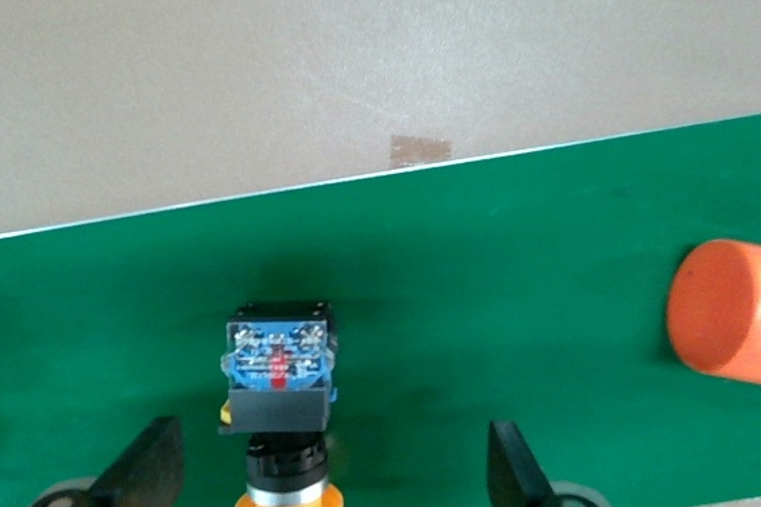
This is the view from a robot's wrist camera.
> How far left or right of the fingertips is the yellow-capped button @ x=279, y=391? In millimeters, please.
left by 16
